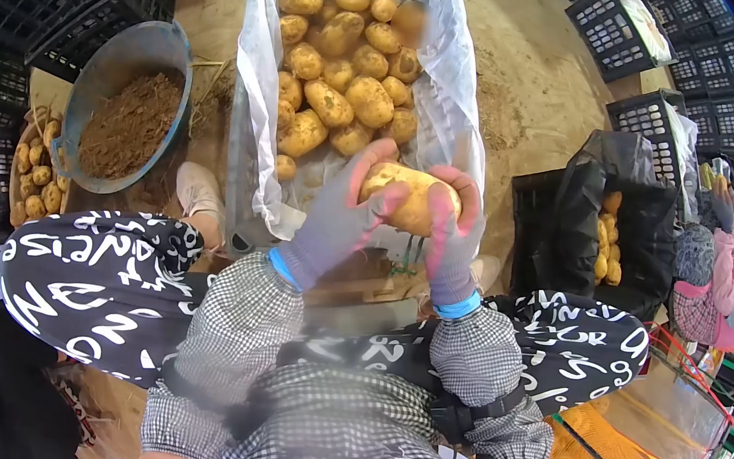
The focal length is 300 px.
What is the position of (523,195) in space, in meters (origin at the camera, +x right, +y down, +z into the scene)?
(0.407, -0.091, 0.682)

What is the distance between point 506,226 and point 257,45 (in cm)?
69.0

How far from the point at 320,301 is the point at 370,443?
0.425 m

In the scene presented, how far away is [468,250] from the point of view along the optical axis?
306 millimetres

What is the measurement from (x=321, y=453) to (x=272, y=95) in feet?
1.549

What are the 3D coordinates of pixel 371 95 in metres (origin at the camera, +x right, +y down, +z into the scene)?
(0.012, -0.247, 0.504)

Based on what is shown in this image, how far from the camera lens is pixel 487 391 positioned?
278 millimetres

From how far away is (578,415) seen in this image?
420 millimetres

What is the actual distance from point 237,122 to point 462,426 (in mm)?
480

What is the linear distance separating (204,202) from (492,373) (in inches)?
22.40

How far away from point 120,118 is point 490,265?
969 mm

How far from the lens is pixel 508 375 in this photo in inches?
11.17

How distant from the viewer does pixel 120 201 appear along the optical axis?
571 mm

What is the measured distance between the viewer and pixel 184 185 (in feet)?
1.812

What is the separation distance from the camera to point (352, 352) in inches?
14.01

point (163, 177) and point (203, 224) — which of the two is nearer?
point (203, 224)

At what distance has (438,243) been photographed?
0.295 m

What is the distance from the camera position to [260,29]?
337 mm

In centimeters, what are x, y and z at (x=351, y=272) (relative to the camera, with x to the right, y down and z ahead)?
(-3.4, 9.3, 63.7)
